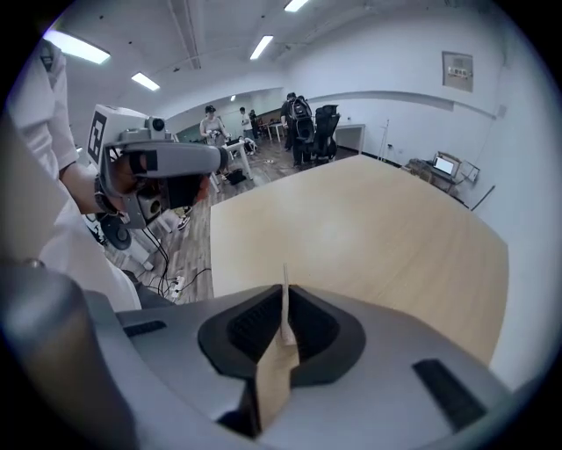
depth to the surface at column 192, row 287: 109.4 centimetres
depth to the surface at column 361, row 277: 24.9 centimetres
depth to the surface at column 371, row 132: 229.6 centimetres
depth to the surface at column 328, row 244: 32.8 centimetres
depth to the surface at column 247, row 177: 283.3 centimetres
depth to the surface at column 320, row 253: 31.4 centimetres
